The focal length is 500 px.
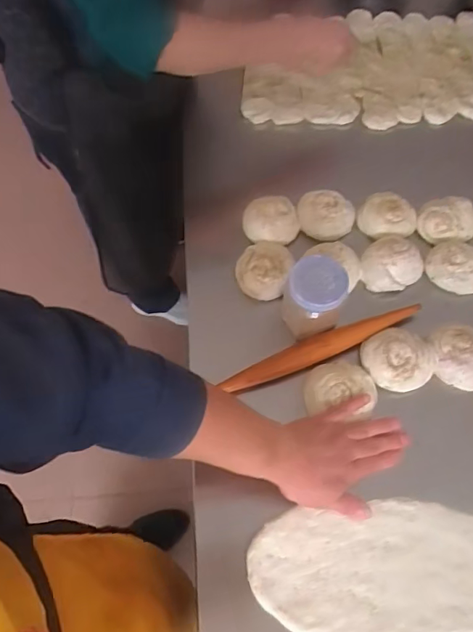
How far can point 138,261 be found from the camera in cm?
117.0

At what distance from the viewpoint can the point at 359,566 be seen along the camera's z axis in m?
0.550

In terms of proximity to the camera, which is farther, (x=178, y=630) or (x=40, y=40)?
(x=40, y=40)

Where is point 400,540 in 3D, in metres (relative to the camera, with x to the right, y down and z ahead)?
(0.183, 0.250, 0.563)

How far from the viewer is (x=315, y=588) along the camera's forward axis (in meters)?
0.542

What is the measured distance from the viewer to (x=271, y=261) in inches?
27.19

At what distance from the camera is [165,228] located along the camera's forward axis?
1.094 m

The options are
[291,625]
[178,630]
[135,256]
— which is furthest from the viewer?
[135,256]

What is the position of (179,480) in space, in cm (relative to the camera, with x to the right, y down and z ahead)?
(-15.3, 44.0, 135.3)

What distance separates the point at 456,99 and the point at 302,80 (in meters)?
0.259

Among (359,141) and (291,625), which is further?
(359,141)

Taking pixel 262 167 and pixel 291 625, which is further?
pixel 262 167

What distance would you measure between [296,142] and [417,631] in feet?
2.366

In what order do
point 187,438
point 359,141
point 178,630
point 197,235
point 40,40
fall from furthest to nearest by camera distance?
point 197,235 → point 359,141 → point 40,40 → point 178,630 → point 187,438

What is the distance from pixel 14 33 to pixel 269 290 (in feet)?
1.665

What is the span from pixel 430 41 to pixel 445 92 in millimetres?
130

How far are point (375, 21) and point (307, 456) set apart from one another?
2.644ft

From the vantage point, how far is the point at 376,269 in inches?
27.32

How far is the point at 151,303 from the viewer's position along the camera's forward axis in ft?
4.275

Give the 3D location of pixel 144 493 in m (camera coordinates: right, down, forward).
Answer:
(-0.247, 0.474, 1.348)

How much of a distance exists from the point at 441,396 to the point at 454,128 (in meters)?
0.455

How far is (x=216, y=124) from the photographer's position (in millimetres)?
866

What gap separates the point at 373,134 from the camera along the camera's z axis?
832mm
